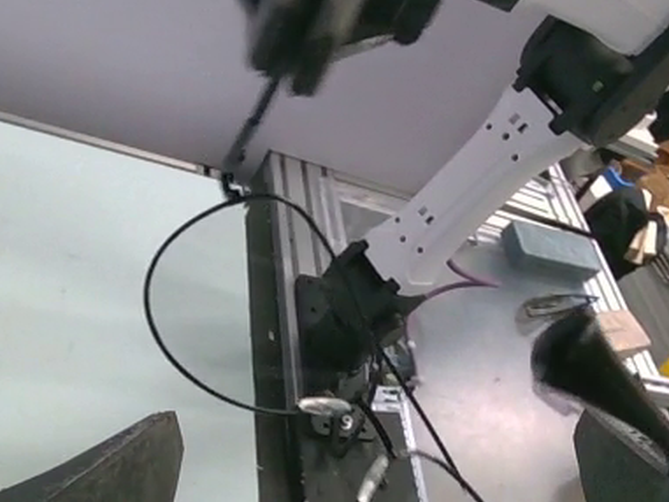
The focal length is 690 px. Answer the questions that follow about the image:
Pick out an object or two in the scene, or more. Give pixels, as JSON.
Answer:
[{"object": "loose temple", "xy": [596, 387]}]

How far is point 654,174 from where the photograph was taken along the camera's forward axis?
10.458 feet

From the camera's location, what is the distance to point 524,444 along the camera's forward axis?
0.75 m

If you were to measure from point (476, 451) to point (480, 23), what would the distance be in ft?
1.59

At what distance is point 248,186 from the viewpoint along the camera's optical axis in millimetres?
871

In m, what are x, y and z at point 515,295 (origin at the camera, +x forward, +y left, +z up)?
(0.942, -0.253, -0.062)

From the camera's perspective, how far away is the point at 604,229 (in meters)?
2.43

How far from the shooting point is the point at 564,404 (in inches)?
32.75

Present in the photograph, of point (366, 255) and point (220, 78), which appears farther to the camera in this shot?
point (220, 78)

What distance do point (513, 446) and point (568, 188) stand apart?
630 millimetres

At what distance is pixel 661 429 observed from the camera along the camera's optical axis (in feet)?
0.37

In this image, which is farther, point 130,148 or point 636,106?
point 130,148

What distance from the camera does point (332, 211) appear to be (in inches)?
34.60

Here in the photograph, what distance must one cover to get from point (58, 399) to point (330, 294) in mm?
249

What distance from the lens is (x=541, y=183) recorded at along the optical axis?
119.1cm

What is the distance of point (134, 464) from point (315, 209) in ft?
2.46

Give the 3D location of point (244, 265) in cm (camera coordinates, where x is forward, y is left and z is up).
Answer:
(76.0, 9.7, -1.7)

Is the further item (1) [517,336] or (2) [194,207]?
(1) [517,336]
